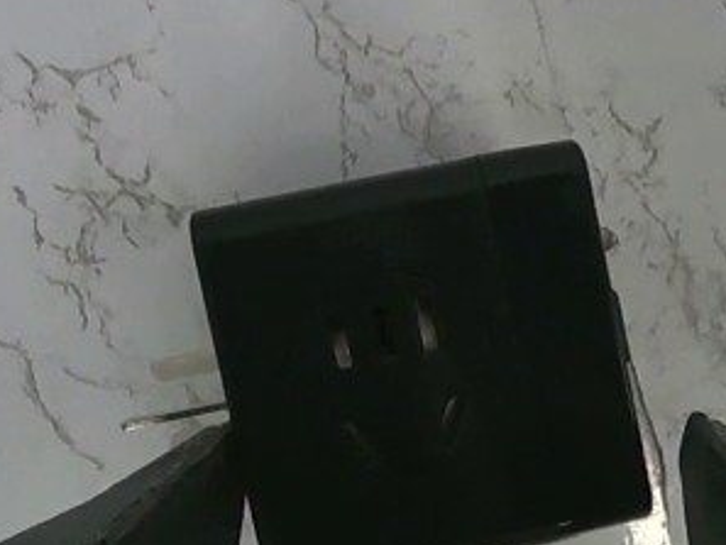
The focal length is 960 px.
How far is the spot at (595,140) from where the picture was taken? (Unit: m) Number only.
0.197
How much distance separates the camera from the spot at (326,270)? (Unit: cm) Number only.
13.1
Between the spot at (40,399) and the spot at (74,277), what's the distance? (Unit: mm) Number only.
25
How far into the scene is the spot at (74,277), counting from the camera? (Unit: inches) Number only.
7.8
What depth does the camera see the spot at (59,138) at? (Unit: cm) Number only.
20.0
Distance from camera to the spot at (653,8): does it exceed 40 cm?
nope
